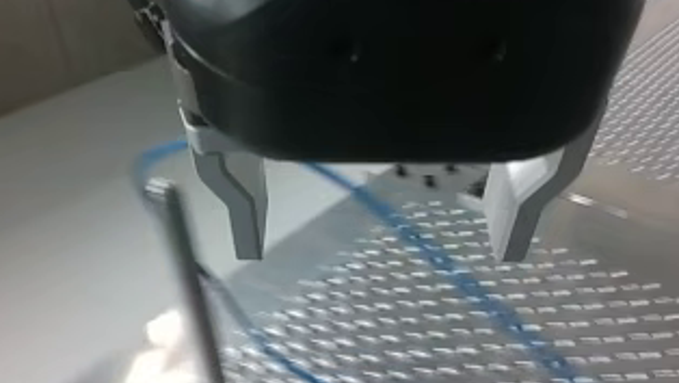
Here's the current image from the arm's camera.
Point [301, 358] is at a depth of 37.9 cm.
In camera coordinates, the post at [195, 312] has a depth of 27.1 cm.
Comparing point [647, 31] and point [16, 221], the more distant object is point [16, 221].
